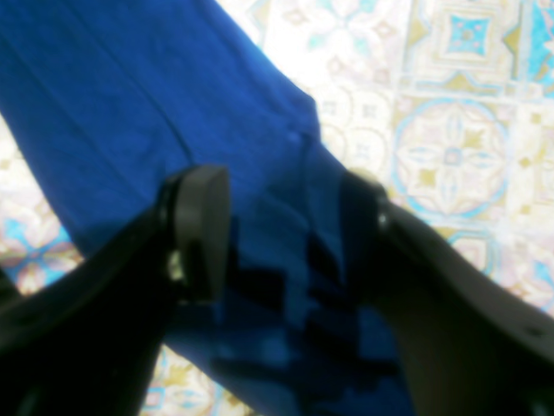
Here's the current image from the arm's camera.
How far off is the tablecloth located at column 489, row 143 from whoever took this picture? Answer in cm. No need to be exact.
Close to 23 centimetres.
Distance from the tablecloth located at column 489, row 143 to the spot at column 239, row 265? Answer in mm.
That's roughly 195 millimetres.
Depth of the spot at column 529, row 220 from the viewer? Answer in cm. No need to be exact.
The depth is 23 centimetres.
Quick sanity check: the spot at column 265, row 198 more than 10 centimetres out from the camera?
yes
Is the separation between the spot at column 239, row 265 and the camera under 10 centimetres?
no
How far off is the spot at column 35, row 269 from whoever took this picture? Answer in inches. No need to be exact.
Close to 9 inches.
